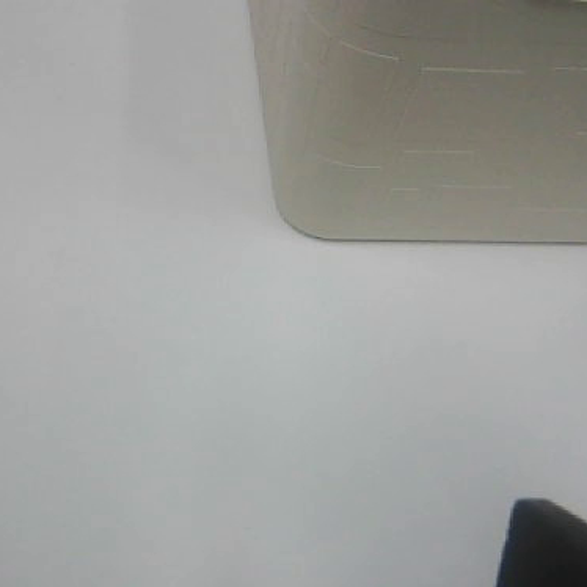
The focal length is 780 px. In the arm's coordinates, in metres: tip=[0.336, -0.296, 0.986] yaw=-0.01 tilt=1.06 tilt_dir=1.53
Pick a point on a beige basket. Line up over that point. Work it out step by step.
Beige basket: at (468, 127)
Going straight down, the gripper lands: below the picture
Error right in the picture ≈ 0.114 m
Error up in the picture ≈ 0.226 m
Picture right, in the arm's axes = (cos(yaw), sin(yaw)) = (cos(-0.01), sin(-0.01)) = (1.000, -0.010)
Picture up, in the arm's axes = (-sin(yaw), cos(yaw)) = (0.010, 1.000)
Move = error right * picture right + error up * picture up = 0.114 * (1.000, -0.010) + 0.226 * (0.010, 1.000) = (0.116, 0.225) m
New position = tip + move = (0.336, -0.296) + (0.116, 0.225) = (0.452, -0.071) m
Length of the move = sqrt(0.116^2 + 0.225^2) = 0.253 m
Already lined up (within 0.02 m)? 0.253 >= 0.02, so no
